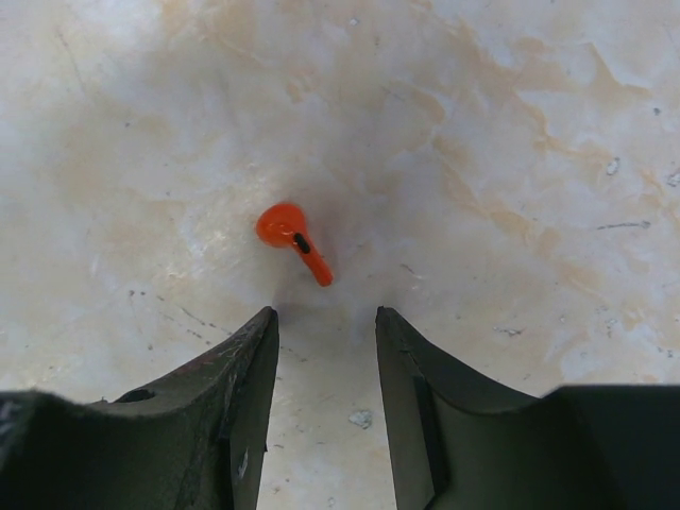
[request] Is it the case that the spot at (307, 426) is closer to the camera than the spot at (354, 89)? Return a boolean.
[reply] false
[request] what is distance of the spot at (558, 343) to the camera
Report lengths in cm.
[reply] roughly 15.7 cm
[request] What's the camera's distance to the spot at (153, 260) in cm?
[reply] roughly 14.6 cm
[request] Does the spot at (466, 38) lie beyond 31 cm of the camera? Return a boolean.
[reply] false
[request] Along the viewing direction, how far away is the spot at (128, 310) in cm?
[reply] roughly 14.9 cm
